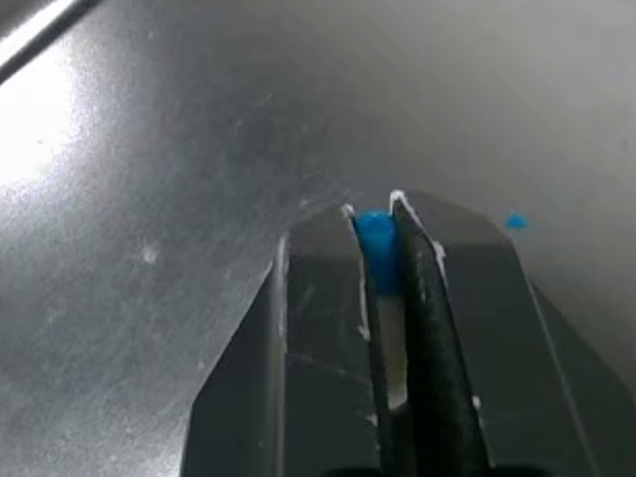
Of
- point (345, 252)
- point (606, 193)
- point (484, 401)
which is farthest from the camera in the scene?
point (606, 193)

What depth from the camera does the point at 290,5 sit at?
12.0cm

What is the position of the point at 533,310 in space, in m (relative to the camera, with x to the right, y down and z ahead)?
(0.020, 0.007, 0.074)

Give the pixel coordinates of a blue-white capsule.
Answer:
[370, 232]

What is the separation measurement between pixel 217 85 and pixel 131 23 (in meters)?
0.02

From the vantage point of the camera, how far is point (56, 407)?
10.4 cm

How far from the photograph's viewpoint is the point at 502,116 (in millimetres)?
112

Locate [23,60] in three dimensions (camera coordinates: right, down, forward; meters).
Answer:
(-0.045, -0.027, 0.120)

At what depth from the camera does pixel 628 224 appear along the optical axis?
106 millimetres

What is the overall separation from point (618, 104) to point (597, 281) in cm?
2.6

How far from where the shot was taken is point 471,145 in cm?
11.1

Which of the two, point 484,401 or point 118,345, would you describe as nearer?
point 484,401

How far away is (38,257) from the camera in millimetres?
111

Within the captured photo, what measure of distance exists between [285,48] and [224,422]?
67 millimetres

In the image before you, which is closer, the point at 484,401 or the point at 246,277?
the point at 484,401

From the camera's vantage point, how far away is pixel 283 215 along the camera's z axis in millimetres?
110

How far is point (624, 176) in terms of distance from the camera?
107 millimetres
